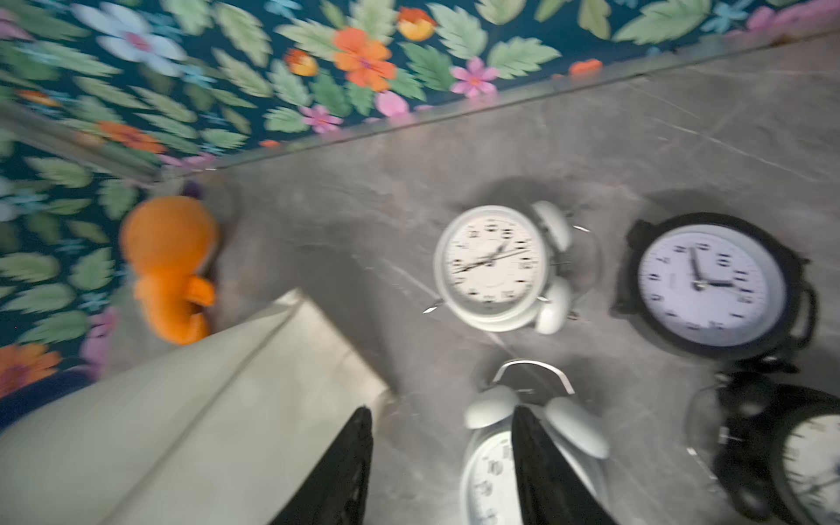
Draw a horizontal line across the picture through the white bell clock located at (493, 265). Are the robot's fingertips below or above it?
below
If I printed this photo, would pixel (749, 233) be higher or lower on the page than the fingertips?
higher
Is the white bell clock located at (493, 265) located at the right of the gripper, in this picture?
yes
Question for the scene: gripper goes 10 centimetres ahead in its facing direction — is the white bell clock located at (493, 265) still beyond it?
yes
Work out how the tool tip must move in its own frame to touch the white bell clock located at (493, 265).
right: 5.3 centimetres, down: 4.0 centimetres, forward: 17.6 centimetres
